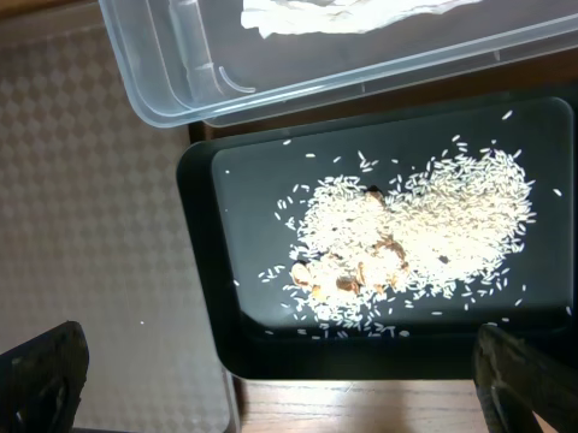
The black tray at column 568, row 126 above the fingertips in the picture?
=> yes
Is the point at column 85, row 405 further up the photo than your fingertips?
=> no
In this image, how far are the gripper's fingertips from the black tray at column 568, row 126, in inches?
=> 10.2 in
